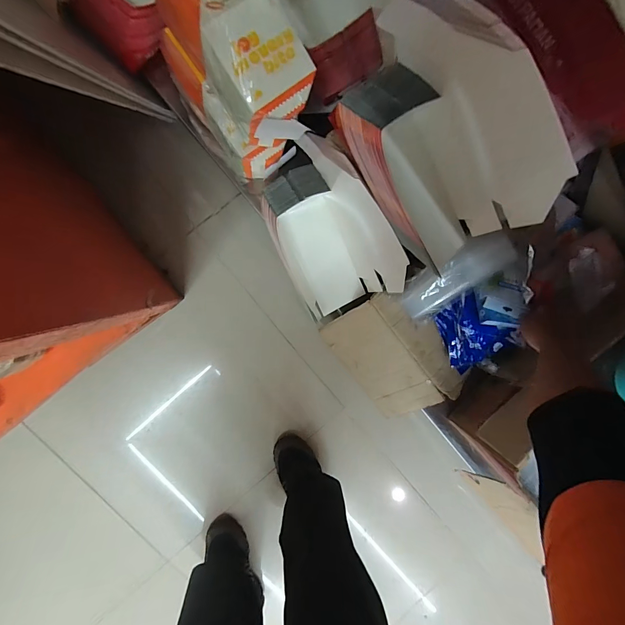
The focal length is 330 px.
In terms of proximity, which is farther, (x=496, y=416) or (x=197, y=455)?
(x=197, y=455)

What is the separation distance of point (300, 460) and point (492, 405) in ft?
1.509

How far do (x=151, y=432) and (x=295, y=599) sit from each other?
1.691 ft

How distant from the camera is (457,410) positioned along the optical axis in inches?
31.46

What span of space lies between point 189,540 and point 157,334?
1.777 feet

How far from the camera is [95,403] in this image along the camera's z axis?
0.821 metres

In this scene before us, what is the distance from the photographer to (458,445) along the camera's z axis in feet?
2.699

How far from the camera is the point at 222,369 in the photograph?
0.887 meters

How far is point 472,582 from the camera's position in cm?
93.7

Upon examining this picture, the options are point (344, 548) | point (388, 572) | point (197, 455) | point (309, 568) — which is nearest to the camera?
point (309, 568)

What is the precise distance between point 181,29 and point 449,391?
2.671 ft

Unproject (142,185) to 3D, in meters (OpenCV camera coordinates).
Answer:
(-0.422, -0.316, 0.830)

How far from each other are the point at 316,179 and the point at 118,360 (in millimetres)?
642

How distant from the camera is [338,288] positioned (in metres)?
0.735

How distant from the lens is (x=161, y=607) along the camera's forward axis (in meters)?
1.341

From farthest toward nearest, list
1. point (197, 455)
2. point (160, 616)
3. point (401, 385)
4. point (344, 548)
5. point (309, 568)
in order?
1. point (160, 616)
2. point (197, 455)
3. point (401, 385)
4. point (344, 548)
5. point (309, 568)

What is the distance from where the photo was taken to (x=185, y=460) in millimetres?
883

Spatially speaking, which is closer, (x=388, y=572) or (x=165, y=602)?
(x=388, y=572)

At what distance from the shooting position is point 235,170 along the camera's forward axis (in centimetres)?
78.8

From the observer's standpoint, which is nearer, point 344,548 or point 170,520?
point 344,548

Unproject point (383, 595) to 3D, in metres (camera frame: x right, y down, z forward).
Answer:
(0.214, 0.852, 1.008)

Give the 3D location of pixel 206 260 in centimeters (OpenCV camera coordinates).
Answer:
(-26.9, -13.2, 84.9)

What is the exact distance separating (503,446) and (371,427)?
413 mm
